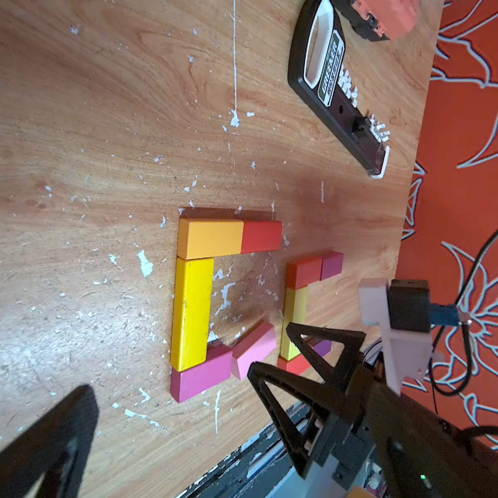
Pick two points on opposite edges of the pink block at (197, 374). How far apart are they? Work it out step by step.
Physical size ~ 6.4 cm
Edges: (170, 388), (232, 357)
Apparent size = sqrt((232 - 170)**2 + (388 - 357)**2) = 69 px
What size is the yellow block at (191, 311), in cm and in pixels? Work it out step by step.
Physical size ~ 9.0 cm
Edges: (187, 368), (195, 259)
Apparent size = sqrt((195 - 187)**2 + (368 - 259)**2) = 109 px
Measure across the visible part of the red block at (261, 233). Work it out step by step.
Physical size ~ 2.9 cm
Edges: (261, 221), (261, 251)
Apparent size = 251 - 221 = 30 px
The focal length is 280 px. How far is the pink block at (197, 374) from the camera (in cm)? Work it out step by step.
Depth = focal length * physical size / apparent size = 280 * 6.4 / 69 = 26.0 cm
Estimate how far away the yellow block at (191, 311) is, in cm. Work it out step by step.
Depth = focal length * physical size / apparent size = 280 * 9.0 / 109 = 23.1 cm
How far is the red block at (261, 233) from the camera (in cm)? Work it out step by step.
Depth = focal length * physical size / apparent size = 280 * 2.9 / 30 = 27.1 cm
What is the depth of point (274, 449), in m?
0.40
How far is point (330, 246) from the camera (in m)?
0.41
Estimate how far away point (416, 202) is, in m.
0.69
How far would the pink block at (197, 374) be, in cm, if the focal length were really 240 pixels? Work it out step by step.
Depth = focal length * physical size / apparent size = 240 * 6.4 / 69 = 22.3 cm
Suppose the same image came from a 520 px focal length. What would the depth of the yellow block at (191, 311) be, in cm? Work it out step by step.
Depth = focal length * physical size / apparent size = 520 * 9.0 / 109 = 42.9 cm
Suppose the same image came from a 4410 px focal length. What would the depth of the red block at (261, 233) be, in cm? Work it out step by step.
Depth = focal length * physical size / apparent size = 4410 * 2.9 / 30 = 426.3 cm
